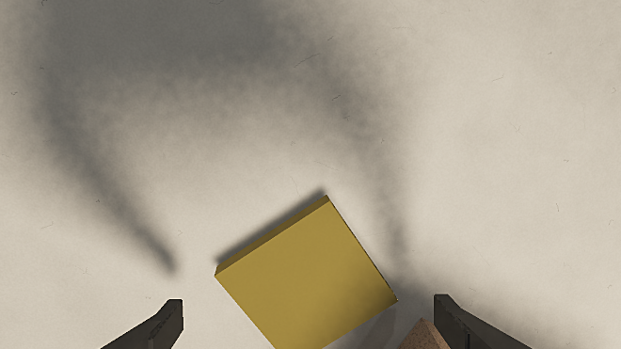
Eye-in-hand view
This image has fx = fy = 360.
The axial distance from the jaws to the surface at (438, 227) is 2.2 cm.
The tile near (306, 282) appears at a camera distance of 13.8 cm.
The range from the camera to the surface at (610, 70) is 13.6 cm.
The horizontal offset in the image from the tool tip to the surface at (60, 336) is 9.8 cm to the left.
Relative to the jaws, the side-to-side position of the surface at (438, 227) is 5.3 cm to the right.
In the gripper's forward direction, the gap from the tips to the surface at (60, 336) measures 1.7 cm.
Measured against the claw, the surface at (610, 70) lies right.
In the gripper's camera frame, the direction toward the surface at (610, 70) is up.
